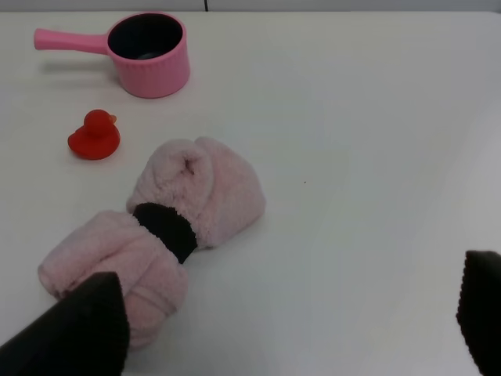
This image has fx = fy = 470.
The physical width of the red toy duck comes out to 5.4 centimeters.
